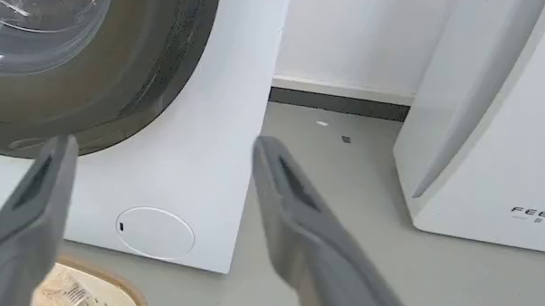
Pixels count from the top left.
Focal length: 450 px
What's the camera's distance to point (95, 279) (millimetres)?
Approx. 490 mm.

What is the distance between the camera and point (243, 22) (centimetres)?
Approx. 41.2 cm.

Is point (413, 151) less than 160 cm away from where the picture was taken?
Yes.

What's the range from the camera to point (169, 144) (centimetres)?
Approx. 51.1 cm.

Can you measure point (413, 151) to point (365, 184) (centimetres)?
Approx. 10.8 cm.

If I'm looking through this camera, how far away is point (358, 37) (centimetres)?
Approx. 95.8 cm.

